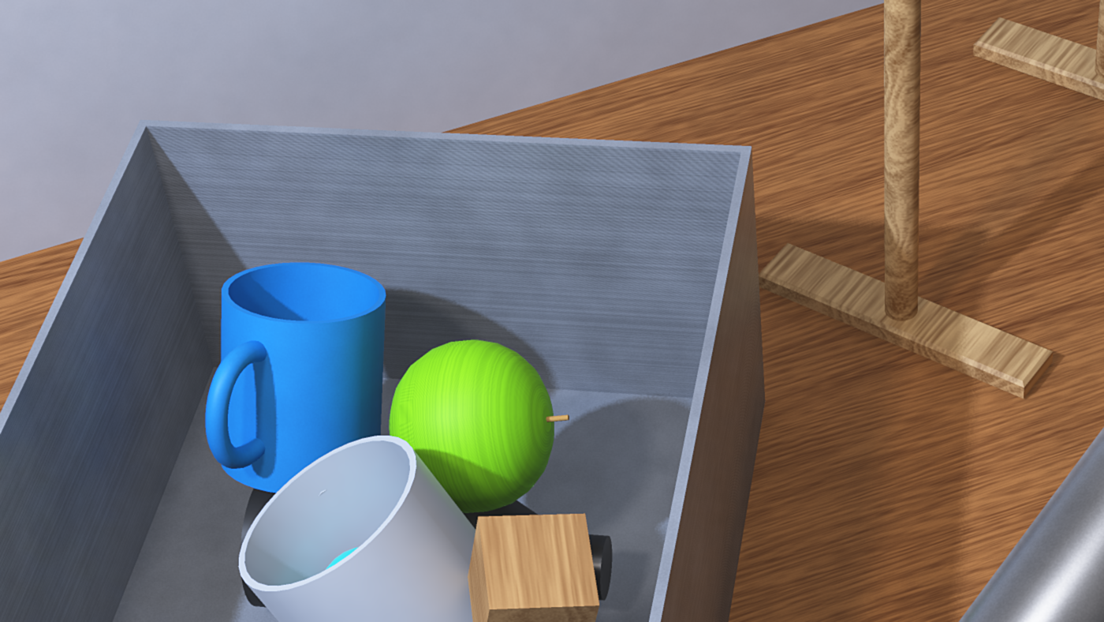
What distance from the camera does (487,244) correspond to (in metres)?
1.162

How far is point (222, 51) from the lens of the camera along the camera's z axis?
4.281 ft

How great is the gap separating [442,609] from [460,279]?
9.74 inches

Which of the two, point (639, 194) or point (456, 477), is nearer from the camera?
point (456, 477)

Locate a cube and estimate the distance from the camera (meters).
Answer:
(532, 570), 0.941 meters

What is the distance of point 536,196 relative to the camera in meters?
1.134

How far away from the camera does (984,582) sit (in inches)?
43.74

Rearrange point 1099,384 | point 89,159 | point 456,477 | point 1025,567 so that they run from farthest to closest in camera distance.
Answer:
point 89,159, point 1099,384, point 456,477, point 1025,567

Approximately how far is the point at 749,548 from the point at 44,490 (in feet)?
1.099

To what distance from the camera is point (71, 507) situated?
1085 millimetres

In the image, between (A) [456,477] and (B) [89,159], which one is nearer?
(A) [456,477]

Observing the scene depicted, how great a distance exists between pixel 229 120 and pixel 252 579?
1.379 feet

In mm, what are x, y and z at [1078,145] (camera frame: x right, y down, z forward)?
(296, -93, 1328)

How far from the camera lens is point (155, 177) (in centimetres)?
116.5

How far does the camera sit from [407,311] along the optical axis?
3.956ft

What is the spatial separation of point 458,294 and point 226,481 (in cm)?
15.3

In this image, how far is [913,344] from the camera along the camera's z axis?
1217 millimetres

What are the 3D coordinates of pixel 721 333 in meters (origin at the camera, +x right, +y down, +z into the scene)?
(0.073, 0.010, 1.023)
